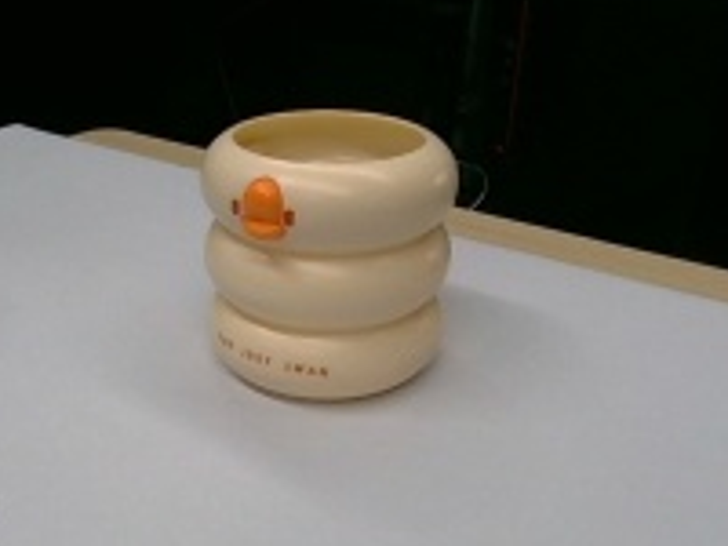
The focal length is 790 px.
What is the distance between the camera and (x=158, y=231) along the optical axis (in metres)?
0.479

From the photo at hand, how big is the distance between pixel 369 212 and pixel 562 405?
116 millimetres

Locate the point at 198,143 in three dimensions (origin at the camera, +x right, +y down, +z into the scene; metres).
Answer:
(-0.315, -0.244, 1.488)

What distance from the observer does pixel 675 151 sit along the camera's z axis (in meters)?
1.490

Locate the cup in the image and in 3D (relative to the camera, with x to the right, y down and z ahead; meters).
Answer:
(333, 256), at (-0.012, -0.006, 0.292)

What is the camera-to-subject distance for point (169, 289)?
40.8 cm

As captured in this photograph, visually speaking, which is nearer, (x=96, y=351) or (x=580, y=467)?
(x=580, y=467)

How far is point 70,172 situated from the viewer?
57.7 cm

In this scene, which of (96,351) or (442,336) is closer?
(96,351)

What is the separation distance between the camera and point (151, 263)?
43.9 centimetres

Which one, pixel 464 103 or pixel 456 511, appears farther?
pixel 464 103

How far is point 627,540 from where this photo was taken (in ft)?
0.845

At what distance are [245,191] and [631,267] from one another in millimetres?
303

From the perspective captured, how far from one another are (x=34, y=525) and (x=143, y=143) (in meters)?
0.517

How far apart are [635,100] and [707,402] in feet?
4.332

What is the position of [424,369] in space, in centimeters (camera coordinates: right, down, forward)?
(2.5, 4.3, 34.9)

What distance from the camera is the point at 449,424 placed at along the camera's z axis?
31.3cm

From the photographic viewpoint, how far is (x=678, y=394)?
33.7cm
